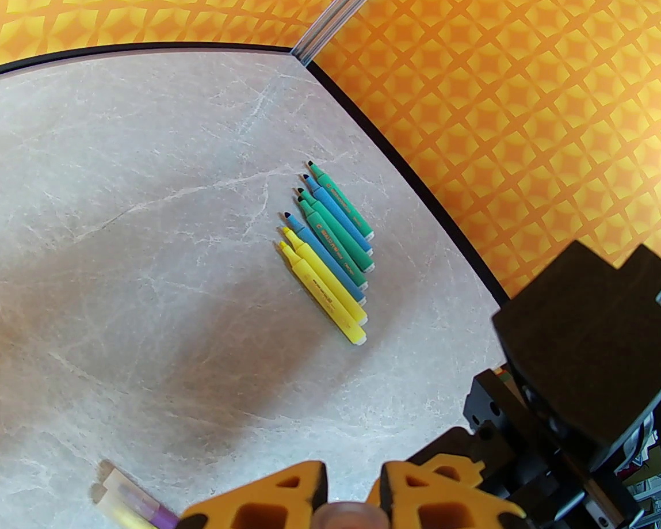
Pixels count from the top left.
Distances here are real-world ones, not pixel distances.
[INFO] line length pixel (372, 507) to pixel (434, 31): 728 millimeters
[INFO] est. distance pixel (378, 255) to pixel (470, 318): 187 millimeters
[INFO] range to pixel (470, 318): 545 millimeters
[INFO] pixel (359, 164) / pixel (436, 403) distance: 354 millimeters
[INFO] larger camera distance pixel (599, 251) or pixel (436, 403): Pixel (599, 251)
